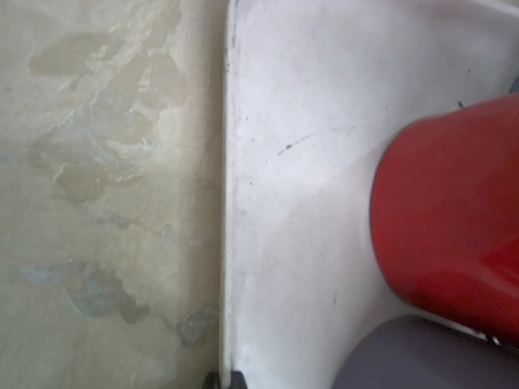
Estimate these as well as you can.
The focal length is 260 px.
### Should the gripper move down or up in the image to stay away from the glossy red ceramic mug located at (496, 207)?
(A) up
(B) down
(B)

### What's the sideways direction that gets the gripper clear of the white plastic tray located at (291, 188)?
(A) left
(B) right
(A)

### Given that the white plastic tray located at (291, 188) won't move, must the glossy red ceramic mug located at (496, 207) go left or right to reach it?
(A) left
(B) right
(A)

